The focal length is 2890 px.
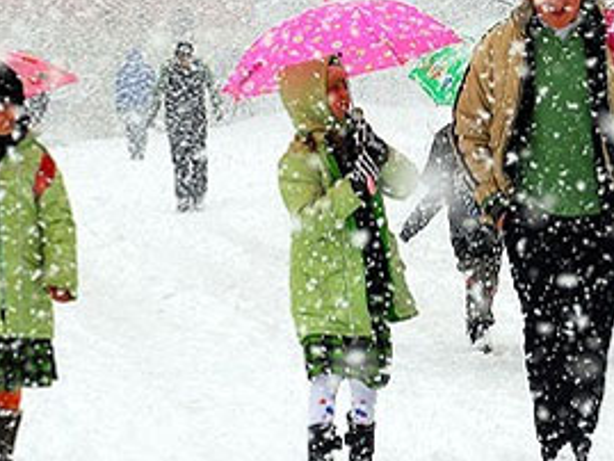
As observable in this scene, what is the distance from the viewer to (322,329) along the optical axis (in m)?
11.2

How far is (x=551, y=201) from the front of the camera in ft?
34.8

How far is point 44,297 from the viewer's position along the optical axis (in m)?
11.6

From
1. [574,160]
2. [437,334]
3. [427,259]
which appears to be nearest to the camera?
[574,160]

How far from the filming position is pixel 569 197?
34.8ft

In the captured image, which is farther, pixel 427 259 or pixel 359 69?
pixel 427 259

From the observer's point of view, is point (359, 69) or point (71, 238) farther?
point (359, 69)

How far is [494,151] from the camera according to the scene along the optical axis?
10.7 meters

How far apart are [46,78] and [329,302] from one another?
2.86 m

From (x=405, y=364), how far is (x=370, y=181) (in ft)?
22.8

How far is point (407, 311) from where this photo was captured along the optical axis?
11702 millimetres

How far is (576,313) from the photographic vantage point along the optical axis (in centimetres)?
1083

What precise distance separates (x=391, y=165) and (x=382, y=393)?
4817 millimetres

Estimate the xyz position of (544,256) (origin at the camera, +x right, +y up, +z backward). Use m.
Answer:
(0.89, -0.10, -10.81)

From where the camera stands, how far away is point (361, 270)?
37.4 ft

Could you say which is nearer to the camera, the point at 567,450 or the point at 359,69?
the point at 567,450

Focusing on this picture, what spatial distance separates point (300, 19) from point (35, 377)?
2.68 m

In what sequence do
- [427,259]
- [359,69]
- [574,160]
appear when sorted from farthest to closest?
1. [427,259]
2. [359,69]
3. [574,160]

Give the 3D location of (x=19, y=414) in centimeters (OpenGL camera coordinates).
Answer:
(-116, -74, -1170)

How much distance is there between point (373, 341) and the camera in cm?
1150

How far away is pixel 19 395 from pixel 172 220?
20143 millimetres

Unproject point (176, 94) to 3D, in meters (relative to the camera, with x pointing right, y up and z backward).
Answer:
(-1.48, 1.55, -33.09)

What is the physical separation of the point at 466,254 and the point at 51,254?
722cm
